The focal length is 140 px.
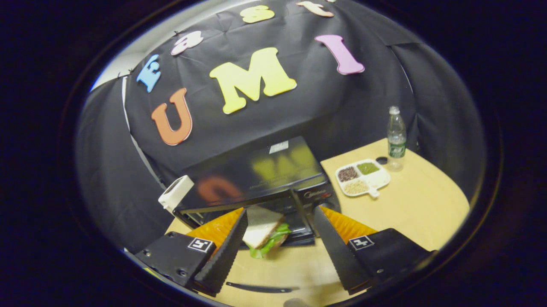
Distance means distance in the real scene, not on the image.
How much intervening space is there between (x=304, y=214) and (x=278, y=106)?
1.643ft

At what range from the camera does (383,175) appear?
1.097 ft

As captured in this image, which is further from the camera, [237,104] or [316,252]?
[237,104]

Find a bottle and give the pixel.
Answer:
[396, 137]

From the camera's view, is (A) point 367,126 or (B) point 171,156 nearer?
(A) point 367,126

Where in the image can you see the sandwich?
(265, 232)

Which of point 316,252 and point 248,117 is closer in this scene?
point 316,252

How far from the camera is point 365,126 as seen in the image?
554 mm

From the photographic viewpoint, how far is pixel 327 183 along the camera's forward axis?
0.558 ft

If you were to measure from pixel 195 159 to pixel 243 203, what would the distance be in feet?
2.035

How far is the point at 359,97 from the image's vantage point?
505mm

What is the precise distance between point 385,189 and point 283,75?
2.029 ft

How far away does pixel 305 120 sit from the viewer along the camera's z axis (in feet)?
1.873

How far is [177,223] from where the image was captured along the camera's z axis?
47.6cm

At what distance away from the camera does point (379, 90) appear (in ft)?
1.542

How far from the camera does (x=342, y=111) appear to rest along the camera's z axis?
0.540 m

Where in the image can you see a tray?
(363, 177)

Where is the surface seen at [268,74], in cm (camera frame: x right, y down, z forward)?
(-2.8, -40.6, 50.6)

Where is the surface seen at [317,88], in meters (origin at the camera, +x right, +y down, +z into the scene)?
(0.186, -0.338, 0.512)

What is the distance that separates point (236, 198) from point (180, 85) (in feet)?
2.441
